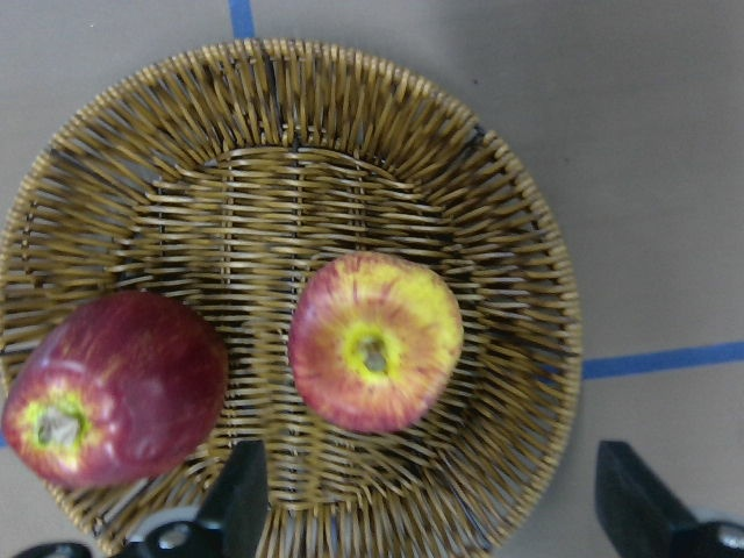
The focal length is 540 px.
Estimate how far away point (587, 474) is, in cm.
27.0
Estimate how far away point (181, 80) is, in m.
0.216
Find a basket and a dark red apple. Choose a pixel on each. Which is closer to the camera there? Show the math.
Basket: at (350, 70), depth ≈ 21.3 cm
Dark red apple: at (111, 390), depth ≈ 18.9 cm
Comparison: 18.9 < 21.3
Closer: dark red apple
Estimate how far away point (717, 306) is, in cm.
25.6
